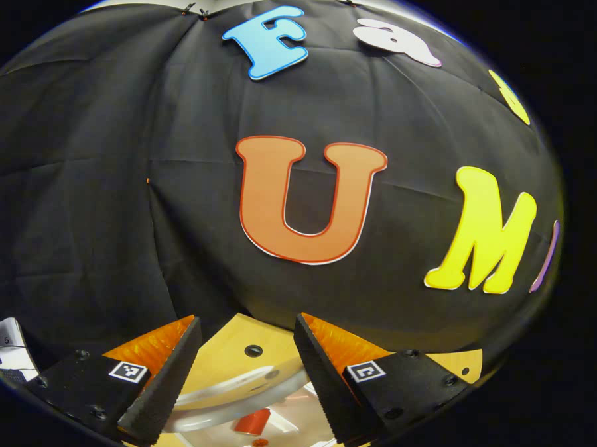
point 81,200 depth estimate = 31.5 cm
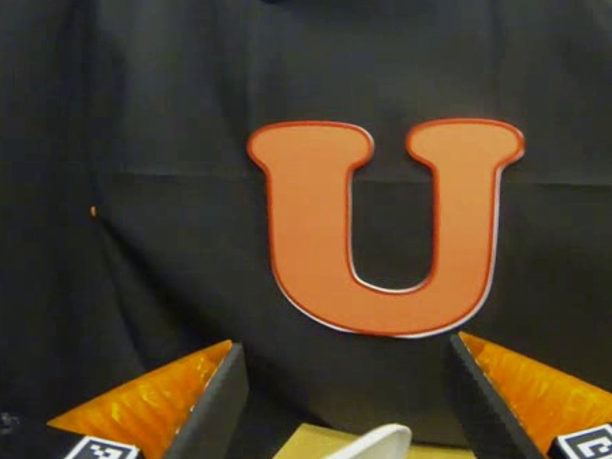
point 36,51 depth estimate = 48.7 cm
